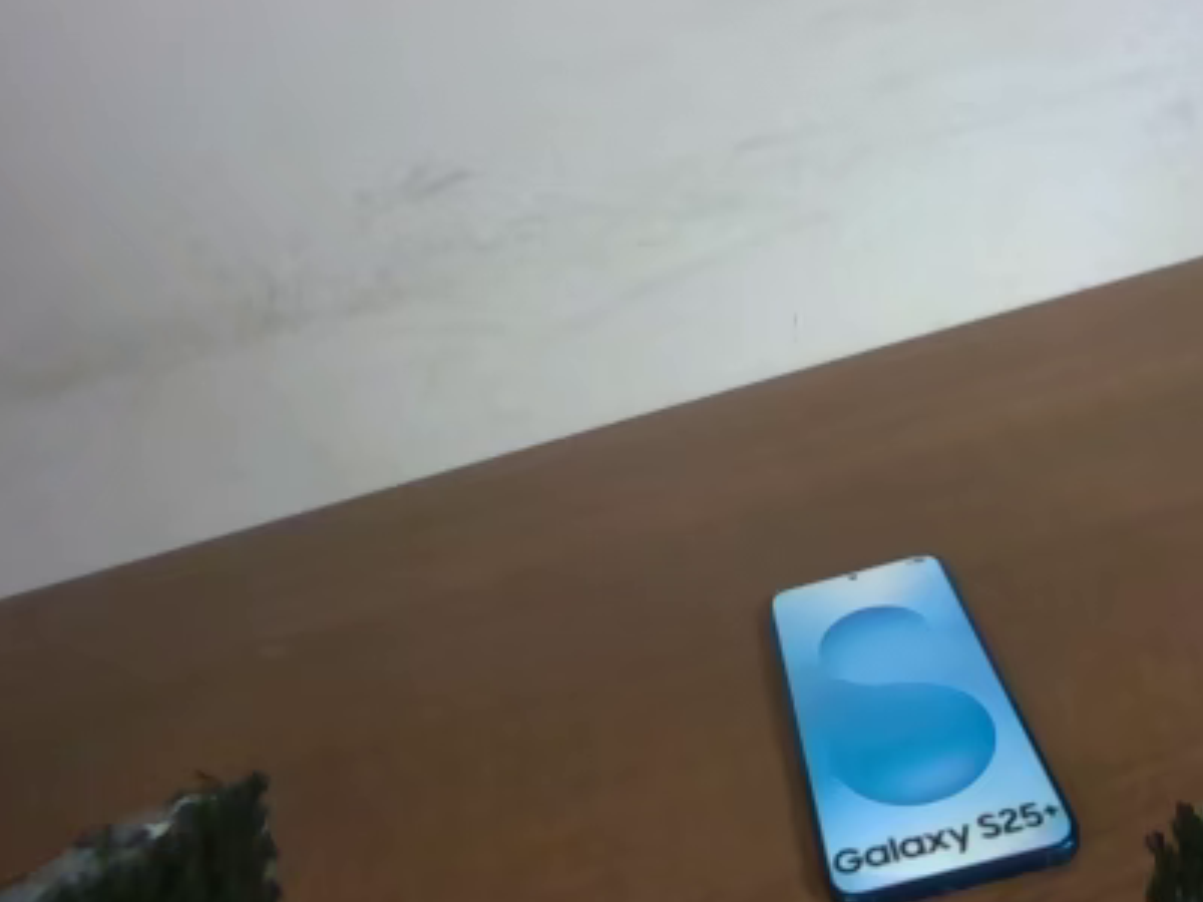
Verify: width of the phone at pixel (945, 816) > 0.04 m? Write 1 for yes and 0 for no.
1
